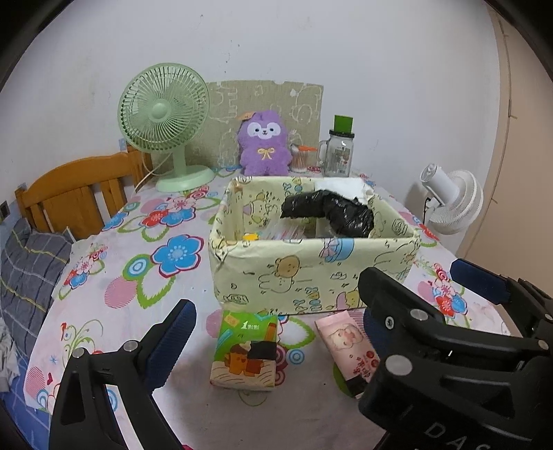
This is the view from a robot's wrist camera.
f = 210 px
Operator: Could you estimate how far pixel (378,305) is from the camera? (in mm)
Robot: 78
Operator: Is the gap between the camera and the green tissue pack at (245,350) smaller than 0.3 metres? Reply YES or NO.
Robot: YES
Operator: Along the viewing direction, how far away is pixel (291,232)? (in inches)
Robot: 10.0
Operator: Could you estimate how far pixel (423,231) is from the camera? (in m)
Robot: 0.382
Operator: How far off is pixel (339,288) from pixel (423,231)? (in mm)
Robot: 321
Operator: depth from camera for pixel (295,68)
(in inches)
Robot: 19.5
